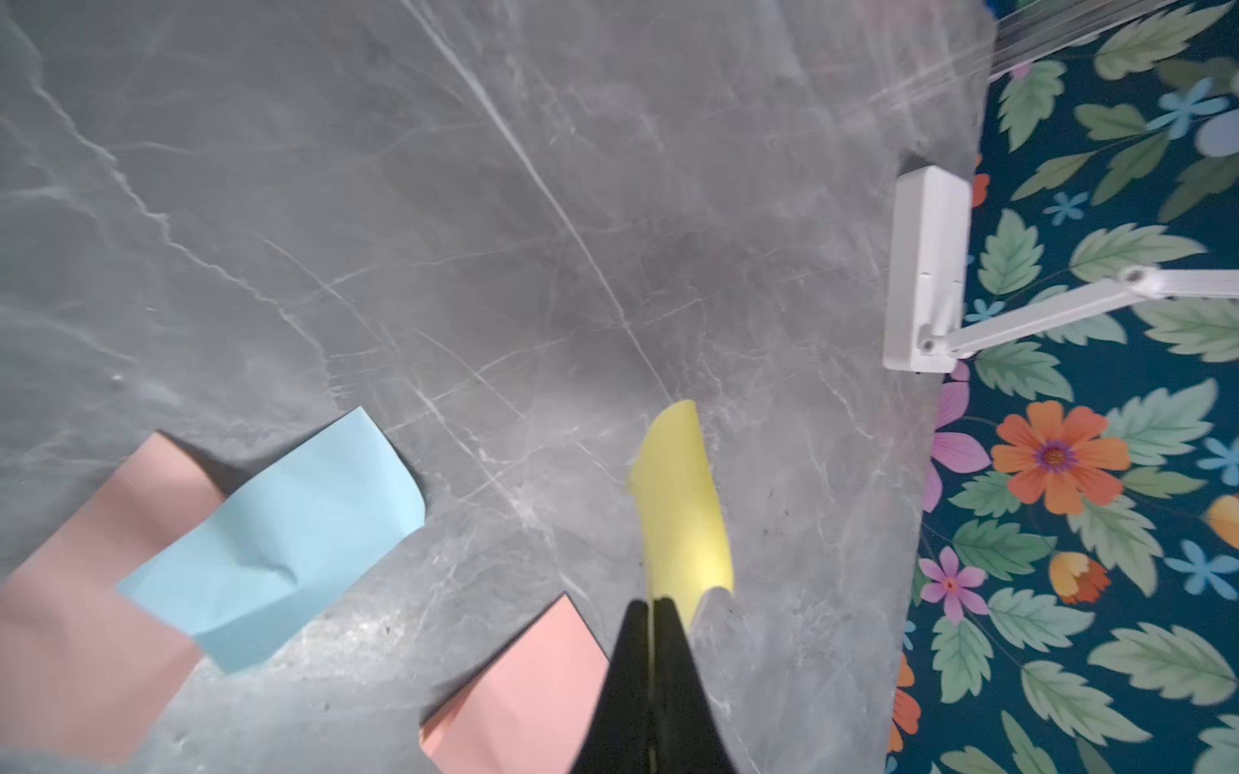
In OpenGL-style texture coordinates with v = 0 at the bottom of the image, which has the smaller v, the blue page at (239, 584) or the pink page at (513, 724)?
the pink page
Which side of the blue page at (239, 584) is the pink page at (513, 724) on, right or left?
right
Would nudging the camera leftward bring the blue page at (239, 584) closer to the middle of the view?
yes
